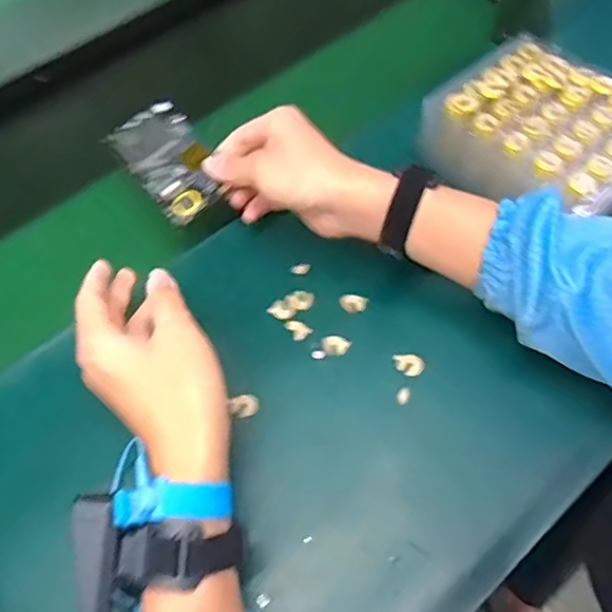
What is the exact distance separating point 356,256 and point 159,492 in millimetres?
259

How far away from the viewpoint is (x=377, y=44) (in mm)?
699

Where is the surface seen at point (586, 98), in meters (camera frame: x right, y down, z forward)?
(0.240, -0.177, 0.513)

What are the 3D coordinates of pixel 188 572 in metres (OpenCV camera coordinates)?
(-0.065, 0.146, 0.329)

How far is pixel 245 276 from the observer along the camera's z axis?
0.512 metres

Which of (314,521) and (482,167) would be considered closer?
(314,521)

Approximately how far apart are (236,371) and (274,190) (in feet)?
0.470

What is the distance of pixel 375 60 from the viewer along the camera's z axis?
0.711 metres

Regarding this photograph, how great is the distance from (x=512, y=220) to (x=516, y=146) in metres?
0.124

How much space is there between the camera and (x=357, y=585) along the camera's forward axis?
396 millimetres

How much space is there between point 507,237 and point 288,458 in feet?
0.710

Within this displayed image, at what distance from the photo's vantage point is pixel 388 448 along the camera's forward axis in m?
0.438

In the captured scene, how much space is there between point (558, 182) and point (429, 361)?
0.570 feet

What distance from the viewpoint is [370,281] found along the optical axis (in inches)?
19.85

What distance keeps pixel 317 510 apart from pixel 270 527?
0.111 ft

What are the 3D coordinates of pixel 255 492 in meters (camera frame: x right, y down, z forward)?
(-0.035, 0.131, 0.424)

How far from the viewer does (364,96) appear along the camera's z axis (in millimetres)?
739

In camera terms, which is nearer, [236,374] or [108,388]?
[108,388]

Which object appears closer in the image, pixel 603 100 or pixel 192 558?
pixel 192 558

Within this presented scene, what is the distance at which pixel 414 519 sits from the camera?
412 mm

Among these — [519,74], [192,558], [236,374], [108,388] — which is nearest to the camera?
[192,558]

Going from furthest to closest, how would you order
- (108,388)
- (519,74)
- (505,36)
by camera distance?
(505,36) → (519,74) → (108,388)

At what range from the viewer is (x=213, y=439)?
1.156ft
